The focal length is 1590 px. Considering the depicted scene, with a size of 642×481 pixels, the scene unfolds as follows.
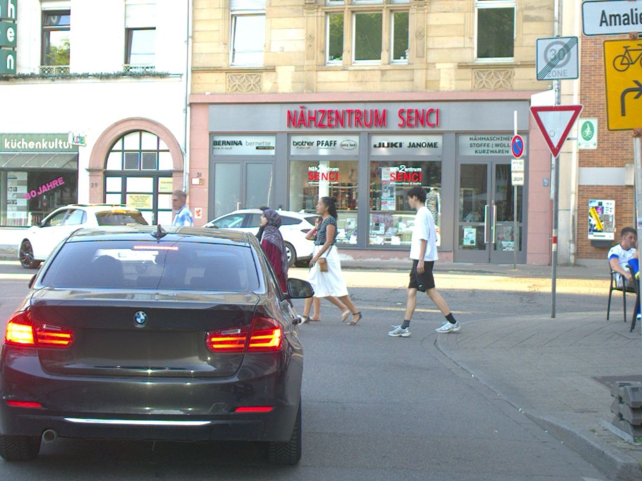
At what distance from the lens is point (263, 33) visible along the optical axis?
4915cm

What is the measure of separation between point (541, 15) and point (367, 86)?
5.17 meters

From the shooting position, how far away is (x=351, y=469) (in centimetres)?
952

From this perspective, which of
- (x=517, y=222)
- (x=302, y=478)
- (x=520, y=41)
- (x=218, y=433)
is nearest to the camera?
(x=218, y=433)

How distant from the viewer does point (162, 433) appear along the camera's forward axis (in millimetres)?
8417

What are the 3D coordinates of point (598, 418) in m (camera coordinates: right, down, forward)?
(2.15, 1.37, 12.36)

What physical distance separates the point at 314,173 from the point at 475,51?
6.41 meters

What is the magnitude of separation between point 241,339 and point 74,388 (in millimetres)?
929

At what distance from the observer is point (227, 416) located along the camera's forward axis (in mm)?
8427

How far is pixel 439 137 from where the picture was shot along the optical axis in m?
43.5

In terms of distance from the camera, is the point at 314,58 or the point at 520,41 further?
the point at 520,41

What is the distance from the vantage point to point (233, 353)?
858 cm

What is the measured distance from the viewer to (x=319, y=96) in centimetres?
4445

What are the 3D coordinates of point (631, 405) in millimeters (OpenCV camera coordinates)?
(2580, 1364, 13293)

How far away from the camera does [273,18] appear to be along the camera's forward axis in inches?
1966

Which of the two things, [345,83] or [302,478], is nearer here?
[302,478]

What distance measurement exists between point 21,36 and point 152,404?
3969 centimetres

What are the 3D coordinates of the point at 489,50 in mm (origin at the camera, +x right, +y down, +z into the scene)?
(4563, -5107, 43082)

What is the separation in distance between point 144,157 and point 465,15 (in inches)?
411

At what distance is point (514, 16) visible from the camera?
4915 centimetres

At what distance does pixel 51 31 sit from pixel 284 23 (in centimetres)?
753

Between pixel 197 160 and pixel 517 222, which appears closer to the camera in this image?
pixel 517 222

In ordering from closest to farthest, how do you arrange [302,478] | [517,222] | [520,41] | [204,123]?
[302,478]
[517,222]
[204,123]
[520,41]
